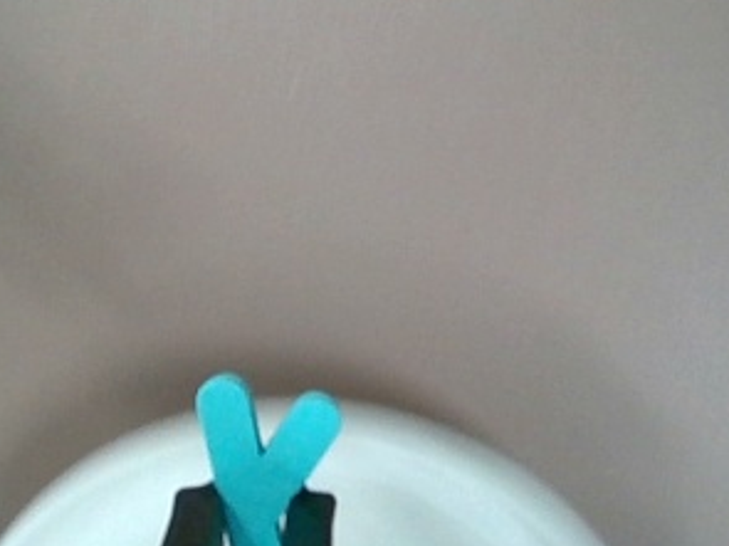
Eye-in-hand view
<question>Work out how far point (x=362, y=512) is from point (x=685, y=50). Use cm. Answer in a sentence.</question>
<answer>Point (x=362, y=512) and point (x=685, y=50) sit about 15 cm from each other.</answer>
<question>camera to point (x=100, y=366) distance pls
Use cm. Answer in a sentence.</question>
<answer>The picture puts point (x=100, y=366) at a depth of 27 cm.</answer>
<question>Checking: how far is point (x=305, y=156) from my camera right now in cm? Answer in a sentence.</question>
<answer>The depth of point (x=305, y=156) is 26 cm.</answer>
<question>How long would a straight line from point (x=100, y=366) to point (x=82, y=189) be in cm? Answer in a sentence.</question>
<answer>From point (x=100, y=366) to point (x=82, y=189) it is 5 cm.</answer>
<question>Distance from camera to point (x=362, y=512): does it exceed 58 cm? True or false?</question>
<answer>False</answer>
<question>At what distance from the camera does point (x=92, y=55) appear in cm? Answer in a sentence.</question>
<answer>The distance from the camera to point (x=92, y=55) is 25 cm.</answer>
